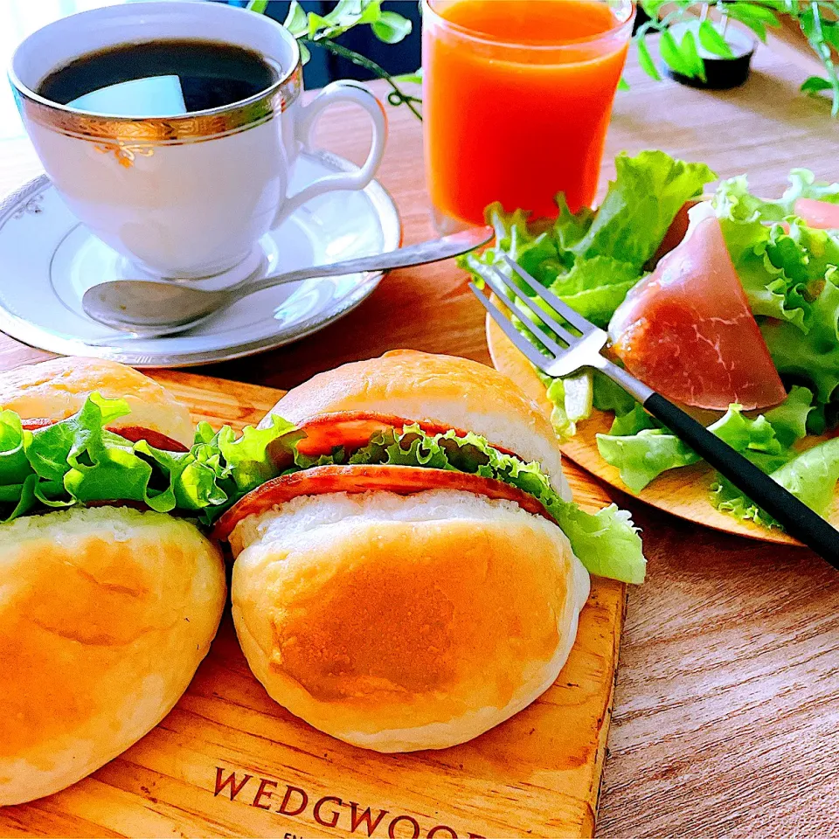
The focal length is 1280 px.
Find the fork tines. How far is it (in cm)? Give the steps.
Pixel: (537, 311)
Edges: (477, 267), (571, 347)
Size in pixels = sqrt((571 - 477)^2 + (347 - 267)^2) = 123 px
True size: about 3.7 cm
Depth = focal length * true size / size in pixels = 1280 * 3.7 / 123 = 38.5 cm
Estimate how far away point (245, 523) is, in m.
0.31
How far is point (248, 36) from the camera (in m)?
0.39
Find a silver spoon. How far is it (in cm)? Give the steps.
Pixel: (200, 304)
Edges: (88, 315), (494, 234)
Size in pixels = sqrt((494 - 88)^2 + (315 - 234)^2) = 414 px
True size: about 12.5 cm
Depth = focal length * true size / size in pixels = 1280 * 12.5 / 414 = 38.6 cm
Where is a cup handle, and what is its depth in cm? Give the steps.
Pixel: (306, 142)
Edges: (274, 226), (364, 88)
Size in pixels = sqrt((364 - 274)^2 + (226 - 88)^2) = 165 px
True size: about 5.3 cm
Depth = focal length * true size / size in pixels = 1280 * 5.3 / 165 = 41.1 cm
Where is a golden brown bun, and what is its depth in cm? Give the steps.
Pixel: (404, 613)
Edges: (233, 608), (577, 616)
Size in pixels = sqrt((577 - 233)^2 + (616 - 608)^2) = 344 px
True size: about 7.8 cm
Depth = focal length * true size / size in pixels = 1280 * 7.8 / 344 = 29.0 cm
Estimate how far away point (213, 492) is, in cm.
30.7
